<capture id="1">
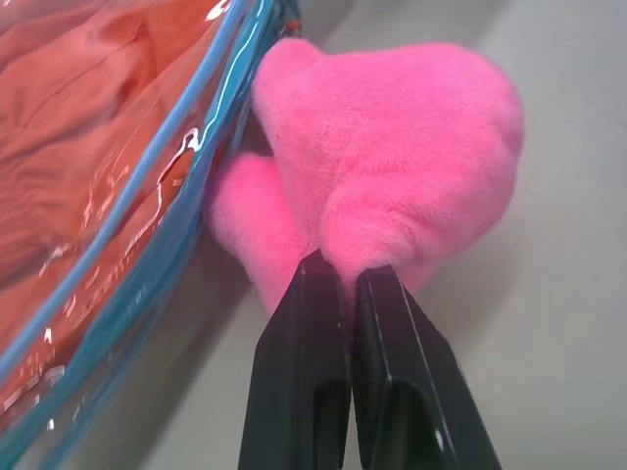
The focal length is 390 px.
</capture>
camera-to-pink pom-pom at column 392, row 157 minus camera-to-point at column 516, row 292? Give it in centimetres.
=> -4.6
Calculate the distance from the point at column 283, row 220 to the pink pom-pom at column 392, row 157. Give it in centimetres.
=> 3.6
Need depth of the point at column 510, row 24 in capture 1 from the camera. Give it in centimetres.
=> 18.8
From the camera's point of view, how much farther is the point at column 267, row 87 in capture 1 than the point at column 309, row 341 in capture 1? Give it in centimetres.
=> 5.0
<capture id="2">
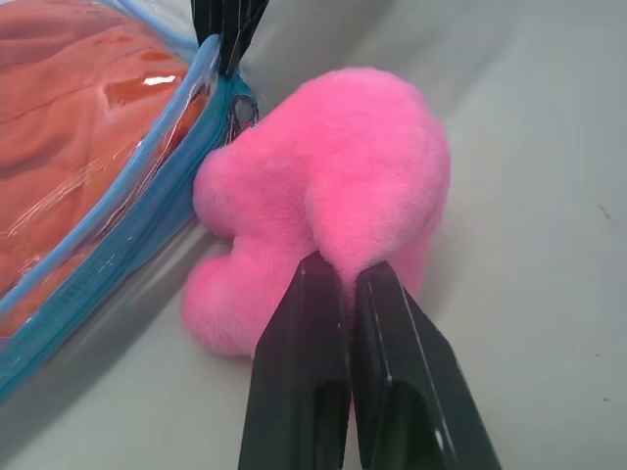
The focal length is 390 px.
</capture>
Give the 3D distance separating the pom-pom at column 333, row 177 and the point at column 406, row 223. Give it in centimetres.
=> 2.1
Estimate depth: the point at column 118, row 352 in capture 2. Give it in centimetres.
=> 16.6
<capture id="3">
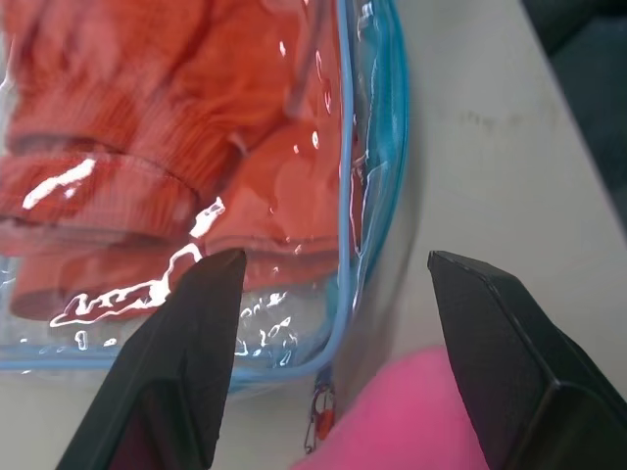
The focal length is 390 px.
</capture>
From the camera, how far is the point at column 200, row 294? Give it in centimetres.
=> 7.5
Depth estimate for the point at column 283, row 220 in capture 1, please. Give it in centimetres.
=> 11.2
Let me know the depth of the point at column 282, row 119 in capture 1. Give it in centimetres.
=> 10.6
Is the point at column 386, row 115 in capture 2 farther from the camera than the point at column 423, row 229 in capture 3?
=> no
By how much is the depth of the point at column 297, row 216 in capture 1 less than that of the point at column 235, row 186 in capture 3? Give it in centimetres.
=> 5.1
